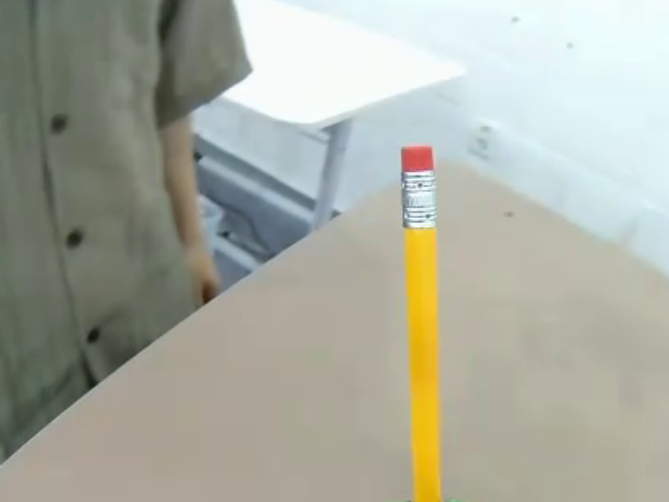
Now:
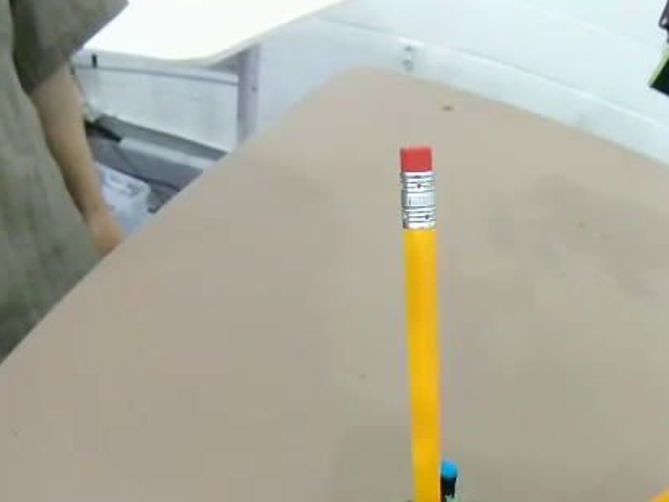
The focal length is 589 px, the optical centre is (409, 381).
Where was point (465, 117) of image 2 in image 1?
[521, 224]
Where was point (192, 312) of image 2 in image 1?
[281, 355]
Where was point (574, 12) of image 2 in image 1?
[641, 121]
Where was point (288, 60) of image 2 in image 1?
[371, 118]
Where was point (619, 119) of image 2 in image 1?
[666, 228]
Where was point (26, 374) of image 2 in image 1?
[142, 376]
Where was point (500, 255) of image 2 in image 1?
[528, 353]
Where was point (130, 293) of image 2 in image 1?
[233, 329]
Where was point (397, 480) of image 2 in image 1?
out of view
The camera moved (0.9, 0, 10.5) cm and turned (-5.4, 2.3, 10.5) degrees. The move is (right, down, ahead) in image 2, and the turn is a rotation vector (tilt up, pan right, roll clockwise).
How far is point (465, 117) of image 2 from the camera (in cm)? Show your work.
In image 1: (521, 224)
Lens distortion: too large to triangulate
Estimated depth ~ 57.7 cm
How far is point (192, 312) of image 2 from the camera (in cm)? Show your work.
In image 1: (281, 355)
Lens distortion: too large to triangulate
Estimated depth ~ 34.6 cm
